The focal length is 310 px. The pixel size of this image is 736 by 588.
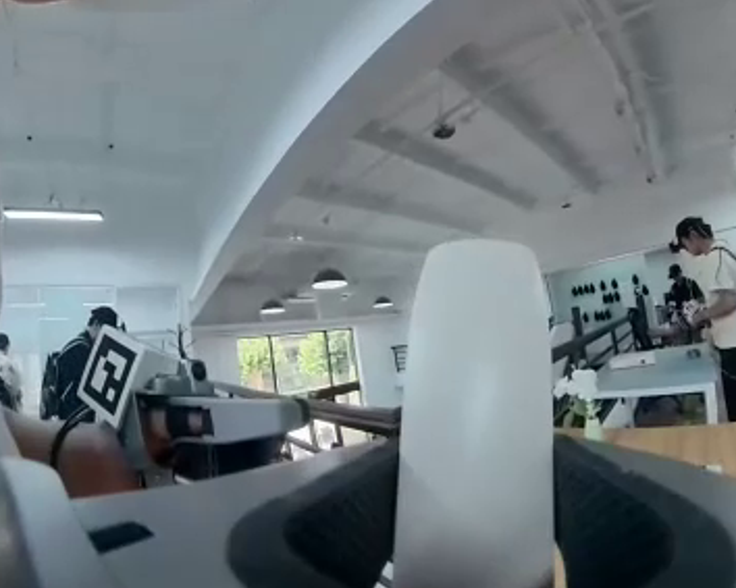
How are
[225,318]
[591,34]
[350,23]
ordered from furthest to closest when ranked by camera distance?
[225,318], [591,34], [350,23]

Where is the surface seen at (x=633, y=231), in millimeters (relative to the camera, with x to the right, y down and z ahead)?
(5008, -1270, 4540)

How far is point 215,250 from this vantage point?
3018 millimetres

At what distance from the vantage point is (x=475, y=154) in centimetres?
434.5

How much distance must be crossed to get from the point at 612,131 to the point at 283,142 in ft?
13.957

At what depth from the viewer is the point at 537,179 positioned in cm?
500.8

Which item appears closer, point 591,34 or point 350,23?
point 350,23

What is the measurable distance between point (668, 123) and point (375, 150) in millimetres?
4043

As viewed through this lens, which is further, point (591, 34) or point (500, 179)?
point (500, 179)

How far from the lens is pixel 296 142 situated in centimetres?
142.2

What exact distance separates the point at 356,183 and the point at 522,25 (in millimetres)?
3501

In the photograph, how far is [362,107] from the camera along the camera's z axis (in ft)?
3.922

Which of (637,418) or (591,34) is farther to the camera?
(637,418)

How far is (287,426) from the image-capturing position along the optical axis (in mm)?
230

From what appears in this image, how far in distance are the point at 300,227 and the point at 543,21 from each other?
16.744ft

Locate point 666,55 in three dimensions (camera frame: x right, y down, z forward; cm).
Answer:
(255.2, -235.5, 159.7)

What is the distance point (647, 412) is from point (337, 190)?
5.243 meters

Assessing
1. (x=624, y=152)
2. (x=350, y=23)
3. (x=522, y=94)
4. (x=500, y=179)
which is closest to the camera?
(x=350, y=23)

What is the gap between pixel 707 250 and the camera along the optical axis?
3.678 feet

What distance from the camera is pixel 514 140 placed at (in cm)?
384.8

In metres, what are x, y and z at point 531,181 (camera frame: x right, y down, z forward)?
(2.915, -2.150, 5.077)

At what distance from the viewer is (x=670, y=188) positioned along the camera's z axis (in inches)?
149.89

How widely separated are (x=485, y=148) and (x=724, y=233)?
451.5 cm
